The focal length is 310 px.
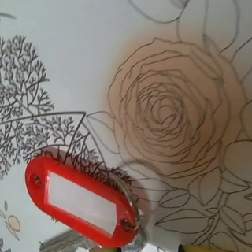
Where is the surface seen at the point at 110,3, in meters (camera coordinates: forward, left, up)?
(0.088, 0.004, 0.034)

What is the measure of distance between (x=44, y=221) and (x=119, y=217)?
0.136 feet

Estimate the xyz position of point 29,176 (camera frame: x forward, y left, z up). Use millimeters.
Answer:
(117, 36, -19)

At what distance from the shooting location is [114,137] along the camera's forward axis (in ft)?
0.317

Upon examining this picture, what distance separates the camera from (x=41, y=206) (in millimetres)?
116

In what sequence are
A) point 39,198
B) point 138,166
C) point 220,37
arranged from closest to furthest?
1. point 220,37
2. point 138,166
3. point 39,198

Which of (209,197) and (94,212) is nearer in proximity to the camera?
(209,197)

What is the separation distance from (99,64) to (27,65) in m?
0.031

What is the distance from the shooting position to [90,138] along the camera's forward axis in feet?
0.335

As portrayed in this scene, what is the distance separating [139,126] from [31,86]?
0.044 m

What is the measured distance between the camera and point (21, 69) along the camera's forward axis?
112mm

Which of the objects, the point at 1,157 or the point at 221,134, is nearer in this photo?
the point at 221,134

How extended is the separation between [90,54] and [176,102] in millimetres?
30

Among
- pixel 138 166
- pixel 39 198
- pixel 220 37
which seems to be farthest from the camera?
pixel 39 198

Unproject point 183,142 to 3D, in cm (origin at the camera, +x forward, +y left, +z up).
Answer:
(8.5, -1.6, -0.5)

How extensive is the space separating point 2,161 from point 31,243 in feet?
0.122

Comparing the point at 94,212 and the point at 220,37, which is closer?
the point at 220,37

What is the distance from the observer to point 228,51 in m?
0.074

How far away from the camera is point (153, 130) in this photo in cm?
8.9

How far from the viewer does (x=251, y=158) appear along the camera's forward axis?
7.6 cm

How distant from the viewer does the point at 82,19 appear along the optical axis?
0.307 feet

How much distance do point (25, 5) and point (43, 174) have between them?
0.187 ft

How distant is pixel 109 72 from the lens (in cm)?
9.3
